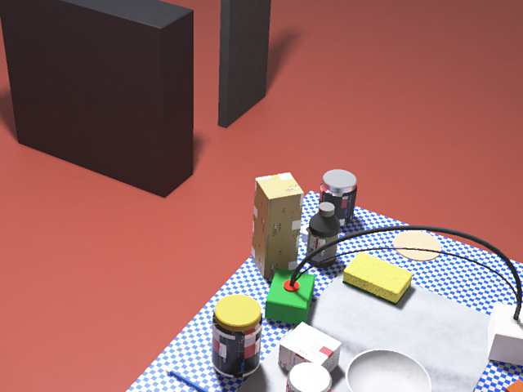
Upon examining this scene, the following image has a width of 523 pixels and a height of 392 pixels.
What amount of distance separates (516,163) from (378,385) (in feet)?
7.089

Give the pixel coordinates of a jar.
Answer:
(236, 336)

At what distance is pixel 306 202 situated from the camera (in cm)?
176.6

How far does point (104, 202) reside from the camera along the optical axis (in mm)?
2910

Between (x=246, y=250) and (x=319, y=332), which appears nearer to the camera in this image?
(x=319, y=332)

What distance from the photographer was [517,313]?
1.363 metres

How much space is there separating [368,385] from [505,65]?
120.30 inches

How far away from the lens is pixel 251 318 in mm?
1282

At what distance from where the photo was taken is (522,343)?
1.362 metres

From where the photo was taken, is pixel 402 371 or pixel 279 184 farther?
pixel 279 184

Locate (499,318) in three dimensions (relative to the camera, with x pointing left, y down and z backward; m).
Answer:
(-0.409, 0.211, -1.391)

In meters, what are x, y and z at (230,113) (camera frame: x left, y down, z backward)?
(0.128, -0.343, -3.378)

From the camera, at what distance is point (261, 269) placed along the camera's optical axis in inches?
61.06

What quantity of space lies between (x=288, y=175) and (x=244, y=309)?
313 mm

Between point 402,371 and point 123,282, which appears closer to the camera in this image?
point 402,371

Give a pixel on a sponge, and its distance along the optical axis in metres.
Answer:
(377, 278), 1.514 metres

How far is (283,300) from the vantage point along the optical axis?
143.1 cm

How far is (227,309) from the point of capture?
1.296 m

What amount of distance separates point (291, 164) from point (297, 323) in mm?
1776
